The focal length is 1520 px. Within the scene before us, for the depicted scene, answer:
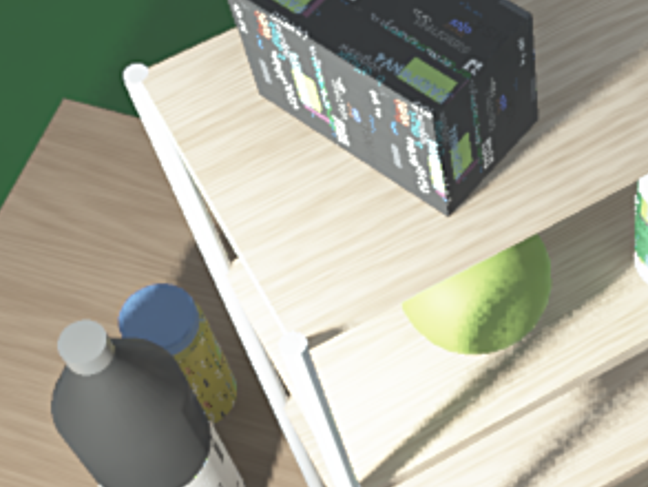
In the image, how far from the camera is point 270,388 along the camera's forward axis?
1021 millimetres

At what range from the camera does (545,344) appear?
0.839 m

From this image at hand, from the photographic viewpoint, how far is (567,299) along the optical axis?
2.794ft

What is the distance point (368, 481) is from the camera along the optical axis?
2.672ft

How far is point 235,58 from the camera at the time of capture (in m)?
0.742

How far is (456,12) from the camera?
2.096 ft
